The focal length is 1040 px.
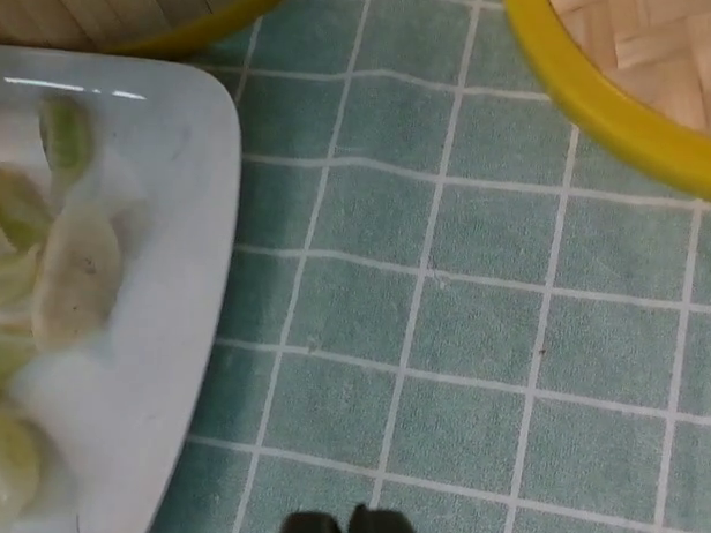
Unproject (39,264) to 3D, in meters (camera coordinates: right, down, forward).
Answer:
(-0.127, -0.001, 0.418)

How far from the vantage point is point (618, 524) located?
35.7 cm

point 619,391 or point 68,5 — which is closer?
point 619,391

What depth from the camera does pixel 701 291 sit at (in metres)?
0.381

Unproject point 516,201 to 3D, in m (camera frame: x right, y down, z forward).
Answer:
(0.062, -0.025, 0.407)

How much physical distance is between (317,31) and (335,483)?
0.639 feet

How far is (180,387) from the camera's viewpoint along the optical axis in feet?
1.272

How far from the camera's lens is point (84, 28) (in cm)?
44.2

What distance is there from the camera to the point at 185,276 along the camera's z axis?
1.360 ft

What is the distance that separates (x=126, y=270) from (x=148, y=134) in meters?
0.060

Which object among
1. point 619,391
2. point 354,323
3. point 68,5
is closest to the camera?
point 619,391

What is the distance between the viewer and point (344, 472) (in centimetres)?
38.0

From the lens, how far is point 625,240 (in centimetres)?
39.3

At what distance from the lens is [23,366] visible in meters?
0.416

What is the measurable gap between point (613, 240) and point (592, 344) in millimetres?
41

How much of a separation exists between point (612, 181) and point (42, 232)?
0.229 m

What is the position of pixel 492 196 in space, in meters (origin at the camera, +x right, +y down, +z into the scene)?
(0.053, -0.027, 0.410)

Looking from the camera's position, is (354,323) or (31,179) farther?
(31,179)

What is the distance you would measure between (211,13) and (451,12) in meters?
0.101

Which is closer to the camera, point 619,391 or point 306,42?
point 619,391

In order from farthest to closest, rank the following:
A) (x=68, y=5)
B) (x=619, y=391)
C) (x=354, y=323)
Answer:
1. (x=68, y=5)
2. (x=354, y=323)
3. (x=619, y=391)

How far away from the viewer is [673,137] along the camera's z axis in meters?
0.386

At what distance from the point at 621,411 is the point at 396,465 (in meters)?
0.081
